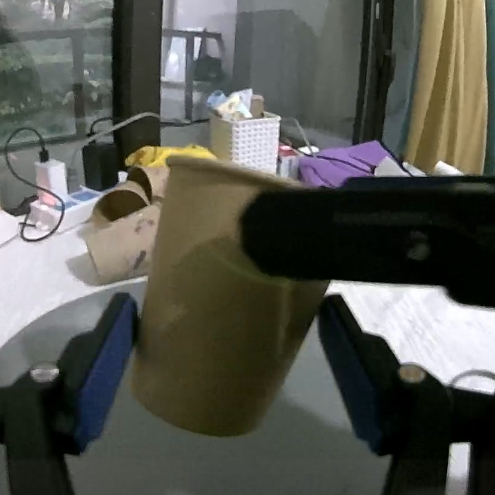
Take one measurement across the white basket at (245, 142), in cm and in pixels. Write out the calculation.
Real size ≈ 11.7 cm
Edges: (211, 140), (278, 144)
Size in pixels = sqrt((278 - 211)^2 + (144 - 140)^2) = 67 px
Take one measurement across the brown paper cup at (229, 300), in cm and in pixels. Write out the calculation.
Real size ≈ 4.9 cm
Edges: (147, 286), (313, 316)
Size in pixels = sqrt((313 - 147)^2 + (316 - 286)^2) = 169 px
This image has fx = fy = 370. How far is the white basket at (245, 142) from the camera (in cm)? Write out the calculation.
Depth = focal length * real size / size in pixels = 370 * 11.7 / 67 = 64.6 cm
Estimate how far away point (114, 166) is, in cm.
52.5
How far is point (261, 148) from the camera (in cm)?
61.7
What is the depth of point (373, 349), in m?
0.084
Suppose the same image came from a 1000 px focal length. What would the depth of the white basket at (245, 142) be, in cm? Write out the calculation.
Depth = focal length * real size / size in pixels = 1000 * 11.7 / 67 = 174.6 cm
